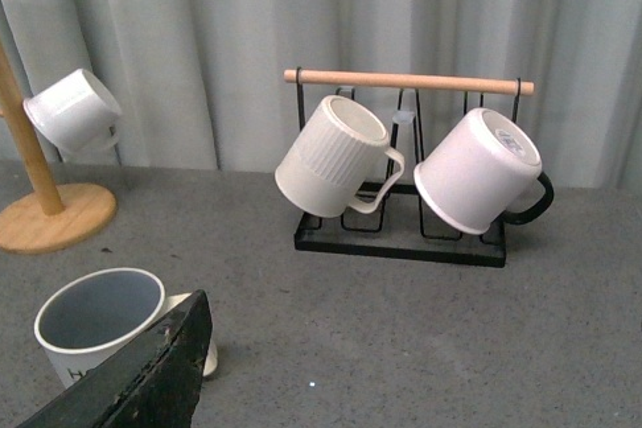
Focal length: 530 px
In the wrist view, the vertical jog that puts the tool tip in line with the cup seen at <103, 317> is 210 millimetres down.
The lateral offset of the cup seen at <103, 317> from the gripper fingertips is 210 millimetres left.
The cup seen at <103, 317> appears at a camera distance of 390 millimetres.
